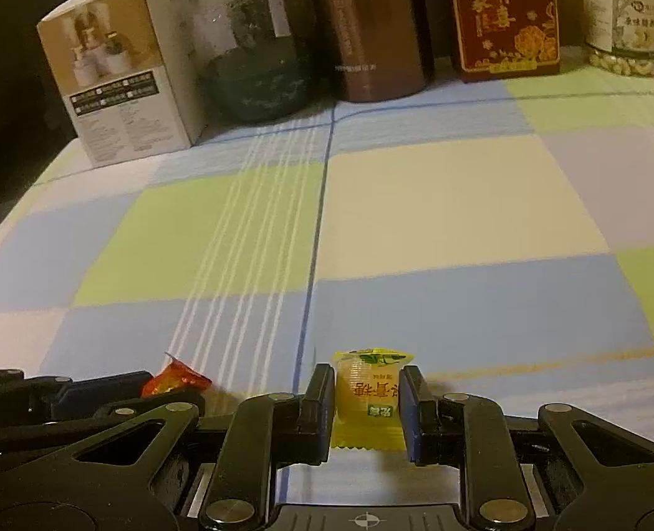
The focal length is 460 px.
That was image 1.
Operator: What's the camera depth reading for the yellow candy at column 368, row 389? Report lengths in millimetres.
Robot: 131 mm.
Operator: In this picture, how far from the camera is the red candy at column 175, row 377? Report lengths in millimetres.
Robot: 204 mm.
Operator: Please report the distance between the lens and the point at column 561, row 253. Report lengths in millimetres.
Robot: 233 mm.
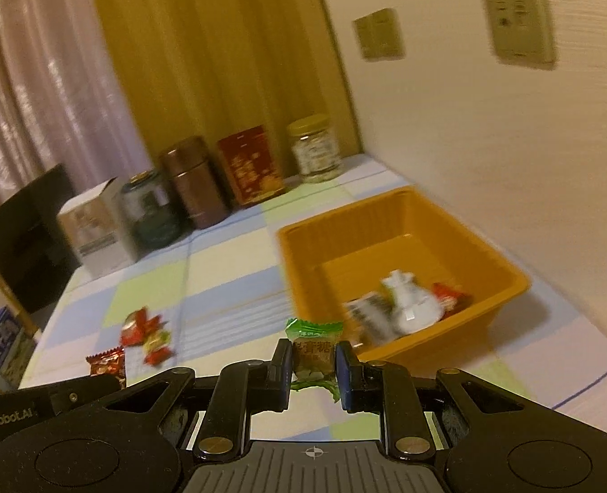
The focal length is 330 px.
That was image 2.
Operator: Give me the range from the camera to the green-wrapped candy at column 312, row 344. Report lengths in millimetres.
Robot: 133 mm.
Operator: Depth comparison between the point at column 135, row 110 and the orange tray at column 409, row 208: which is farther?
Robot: The point at column 135, row 110.
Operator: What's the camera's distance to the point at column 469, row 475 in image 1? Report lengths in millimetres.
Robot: 65 mm.
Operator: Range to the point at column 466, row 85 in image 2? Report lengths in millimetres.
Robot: 352 mm.
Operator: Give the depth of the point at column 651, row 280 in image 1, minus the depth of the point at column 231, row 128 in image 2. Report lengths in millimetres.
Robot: -544 mm.
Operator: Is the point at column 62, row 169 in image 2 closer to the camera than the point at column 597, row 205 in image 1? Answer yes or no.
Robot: No.
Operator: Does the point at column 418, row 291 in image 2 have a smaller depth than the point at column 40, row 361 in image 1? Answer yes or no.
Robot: No.
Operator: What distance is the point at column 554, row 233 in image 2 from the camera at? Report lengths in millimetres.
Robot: 292 mm.
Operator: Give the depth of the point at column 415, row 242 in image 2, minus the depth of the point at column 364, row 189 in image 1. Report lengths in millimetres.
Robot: 139 mm.
